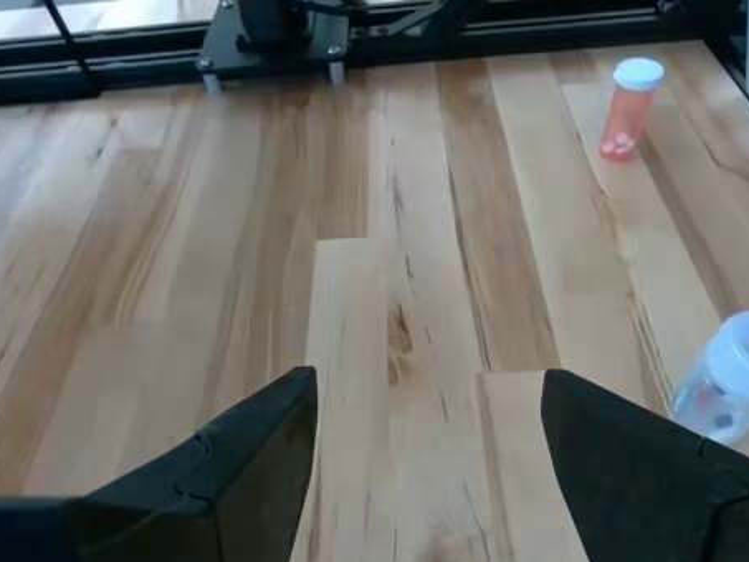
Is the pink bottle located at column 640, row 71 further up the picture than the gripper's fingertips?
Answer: Yes.
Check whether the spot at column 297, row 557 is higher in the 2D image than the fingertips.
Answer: No.
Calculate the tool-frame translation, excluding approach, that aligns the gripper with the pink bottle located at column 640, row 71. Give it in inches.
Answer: Shift 5.6 in right and 3.0 in up.
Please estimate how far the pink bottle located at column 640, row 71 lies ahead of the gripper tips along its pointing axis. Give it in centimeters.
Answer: 26.4 cm in the pointing direction.
